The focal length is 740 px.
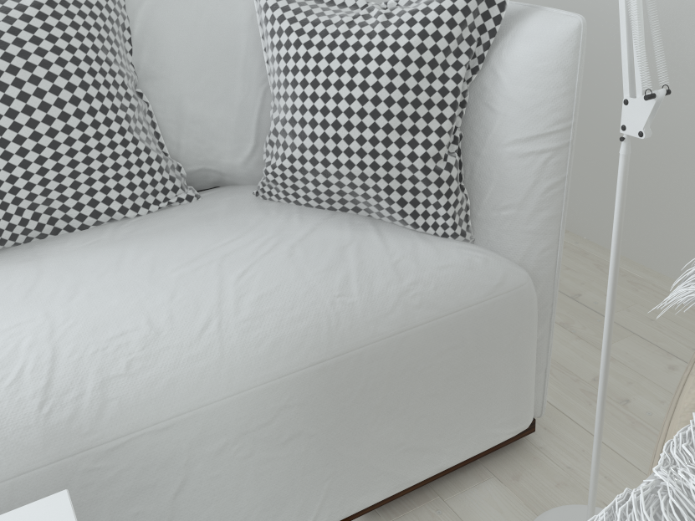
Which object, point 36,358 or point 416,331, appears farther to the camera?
point 416,331

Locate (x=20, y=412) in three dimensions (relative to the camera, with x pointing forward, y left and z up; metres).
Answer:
(0.92, 0.40, -0.19)

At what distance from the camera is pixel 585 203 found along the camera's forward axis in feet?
6.92

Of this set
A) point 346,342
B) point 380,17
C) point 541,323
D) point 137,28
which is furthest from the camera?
point 137,28

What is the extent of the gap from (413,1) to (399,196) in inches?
12.5

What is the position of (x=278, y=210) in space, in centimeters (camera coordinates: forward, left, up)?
(131, 12, 9)

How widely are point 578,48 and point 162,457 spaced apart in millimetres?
825

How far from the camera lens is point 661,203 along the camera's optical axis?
1.86 meters

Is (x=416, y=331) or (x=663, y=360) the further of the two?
(x=663, y=360)

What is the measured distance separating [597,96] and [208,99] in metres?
1.09

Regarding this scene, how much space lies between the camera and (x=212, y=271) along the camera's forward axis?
44.1 inches

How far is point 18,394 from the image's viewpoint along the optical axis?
0.93 metres

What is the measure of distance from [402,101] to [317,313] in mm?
366

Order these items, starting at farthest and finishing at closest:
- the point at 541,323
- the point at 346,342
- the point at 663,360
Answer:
the point at 663,360 → the point at 541,323 → the point at 346,342

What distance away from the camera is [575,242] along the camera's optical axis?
6.99ft

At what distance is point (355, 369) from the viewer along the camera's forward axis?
1078mm

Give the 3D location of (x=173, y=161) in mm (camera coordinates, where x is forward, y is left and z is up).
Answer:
(1374, 318, 181)

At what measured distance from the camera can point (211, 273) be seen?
1115 millimetres

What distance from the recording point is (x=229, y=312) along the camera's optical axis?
105 cm

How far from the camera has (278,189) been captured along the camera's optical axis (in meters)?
1.33

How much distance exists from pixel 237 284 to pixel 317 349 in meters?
0.15

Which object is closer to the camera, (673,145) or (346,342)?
(346,342)

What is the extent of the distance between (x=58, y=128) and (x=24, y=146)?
0.06m
